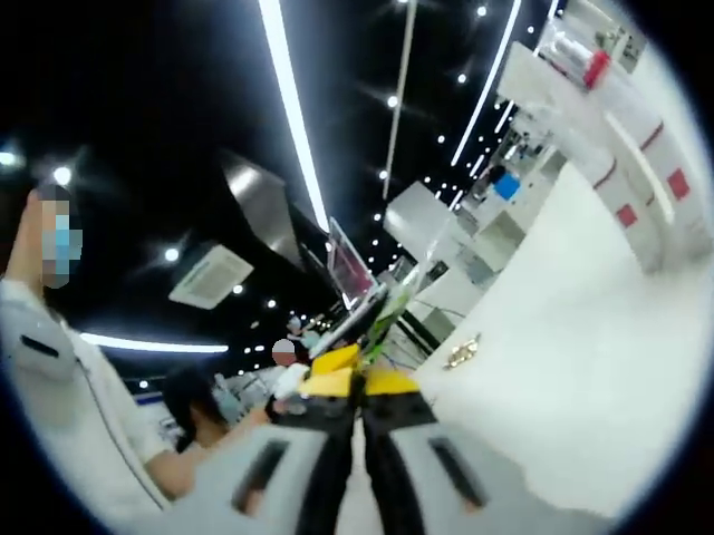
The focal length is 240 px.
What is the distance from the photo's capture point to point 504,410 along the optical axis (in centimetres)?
13.6

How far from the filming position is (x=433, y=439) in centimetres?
5.3

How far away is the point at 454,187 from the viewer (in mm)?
4936

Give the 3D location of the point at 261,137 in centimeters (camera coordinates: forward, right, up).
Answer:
(184.8, -92.3, 122.5)

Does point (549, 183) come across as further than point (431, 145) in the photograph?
No

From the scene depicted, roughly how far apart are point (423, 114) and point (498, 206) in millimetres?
1997

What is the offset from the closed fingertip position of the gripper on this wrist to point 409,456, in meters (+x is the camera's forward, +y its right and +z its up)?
(-0.081, 0.003, 0.003)

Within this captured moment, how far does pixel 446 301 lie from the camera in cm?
187.7

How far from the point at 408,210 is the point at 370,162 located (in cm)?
152.7

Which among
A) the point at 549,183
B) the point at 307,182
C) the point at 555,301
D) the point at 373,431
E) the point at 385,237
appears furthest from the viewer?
the point at 385,237

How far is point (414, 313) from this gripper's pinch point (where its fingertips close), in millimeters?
1862

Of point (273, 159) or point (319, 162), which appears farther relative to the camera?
point (319, 162)

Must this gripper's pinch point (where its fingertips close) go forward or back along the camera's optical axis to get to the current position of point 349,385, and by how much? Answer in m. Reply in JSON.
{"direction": "back", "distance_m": 0.037}

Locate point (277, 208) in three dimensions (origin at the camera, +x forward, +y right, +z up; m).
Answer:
(0.694, -0.257, 0.181)

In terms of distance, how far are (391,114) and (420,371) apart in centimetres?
338.9

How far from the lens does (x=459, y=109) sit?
3601 millimetres

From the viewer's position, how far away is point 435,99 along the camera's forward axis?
120.02 inches

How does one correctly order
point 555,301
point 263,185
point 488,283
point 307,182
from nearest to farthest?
point 555,301, point 263,185, point 307,182, point 488,283

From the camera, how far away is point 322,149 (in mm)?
2673

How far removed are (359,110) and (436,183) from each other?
3187 millimetres

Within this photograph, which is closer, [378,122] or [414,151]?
[378,122]

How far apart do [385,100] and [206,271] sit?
10.172 ft

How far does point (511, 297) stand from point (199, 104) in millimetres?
2157

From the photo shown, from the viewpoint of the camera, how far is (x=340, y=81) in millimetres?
1920

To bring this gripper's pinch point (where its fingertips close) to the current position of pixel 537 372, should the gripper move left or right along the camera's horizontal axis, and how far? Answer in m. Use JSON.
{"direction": "right", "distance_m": 0.140}

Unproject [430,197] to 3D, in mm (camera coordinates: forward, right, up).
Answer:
(4730, 1539, 1471)

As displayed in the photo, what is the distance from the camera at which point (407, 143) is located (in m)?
3.704
